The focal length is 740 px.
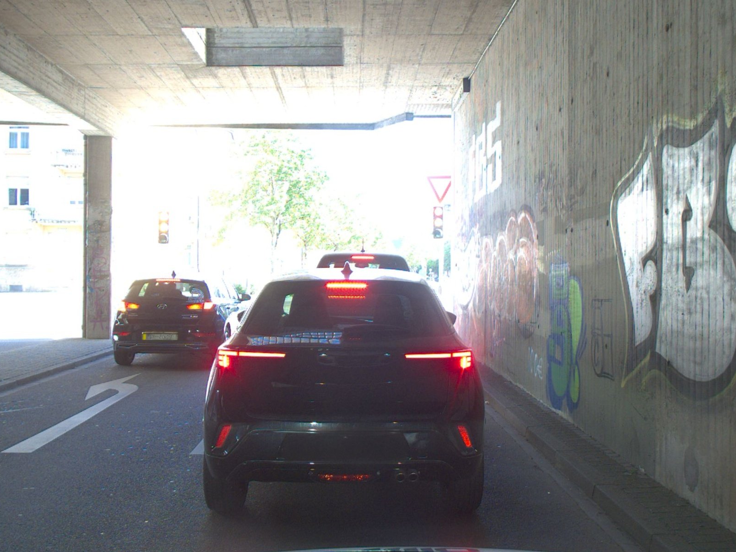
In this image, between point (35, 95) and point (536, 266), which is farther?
point (35, 95)

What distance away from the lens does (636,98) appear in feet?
18.6

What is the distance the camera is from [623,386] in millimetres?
6022

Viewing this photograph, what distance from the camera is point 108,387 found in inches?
385

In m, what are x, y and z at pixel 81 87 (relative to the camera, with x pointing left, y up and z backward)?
(5.20, 3.27, -13.55)

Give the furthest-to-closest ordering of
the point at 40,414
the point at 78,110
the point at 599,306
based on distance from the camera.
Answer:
the point at 78,110 > the point at 40,414 > the point at 599,306

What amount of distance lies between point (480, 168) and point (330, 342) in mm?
8823

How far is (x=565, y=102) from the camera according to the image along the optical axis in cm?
764

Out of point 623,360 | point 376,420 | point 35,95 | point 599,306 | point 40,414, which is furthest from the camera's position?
point 35,95

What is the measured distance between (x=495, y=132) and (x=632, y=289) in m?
5.91

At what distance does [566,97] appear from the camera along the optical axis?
7.57 m

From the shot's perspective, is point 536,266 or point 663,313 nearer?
point 663,313

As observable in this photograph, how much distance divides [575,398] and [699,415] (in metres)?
2.54

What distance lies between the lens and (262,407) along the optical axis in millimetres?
4325

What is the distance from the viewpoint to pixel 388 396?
4.36m

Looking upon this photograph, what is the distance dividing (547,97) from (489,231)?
3539 mm

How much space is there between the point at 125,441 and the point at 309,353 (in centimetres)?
328

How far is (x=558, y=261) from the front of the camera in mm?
7876

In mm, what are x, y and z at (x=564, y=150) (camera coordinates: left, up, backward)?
(-2029, 1234, -7621)

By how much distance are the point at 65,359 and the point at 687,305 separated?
32.8 feet

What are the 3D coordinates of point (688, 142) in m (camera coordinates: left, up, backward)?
(-2.13, 0.84, -4.89)

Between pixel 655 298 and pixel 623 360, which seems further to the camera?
pixel 623 360

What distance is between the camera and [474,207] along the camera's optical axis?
13.2 m
